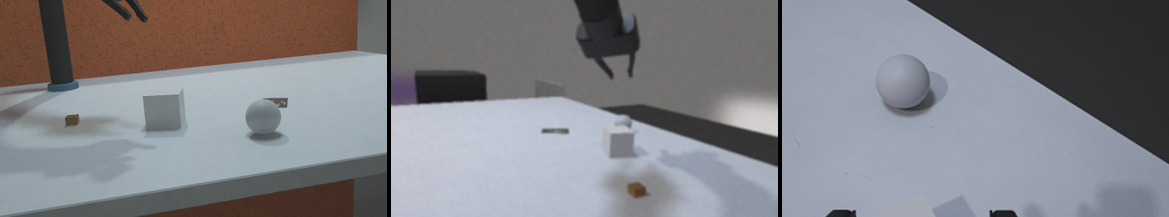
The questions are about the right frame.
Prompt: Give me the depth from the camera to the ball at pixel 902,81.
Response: 0.337 m or so.

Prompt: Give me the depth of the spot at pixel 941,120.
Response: 0.375 m or so.

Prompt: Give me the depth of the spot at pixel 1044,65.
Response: 2.023 m or so.

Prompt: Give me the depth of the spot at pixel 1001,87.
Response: 0.427 m or so.

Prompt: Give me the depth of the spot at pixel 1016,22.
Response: 2.278 m or so.

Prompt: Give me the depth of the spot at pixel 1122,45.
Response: 2.308 m or so.

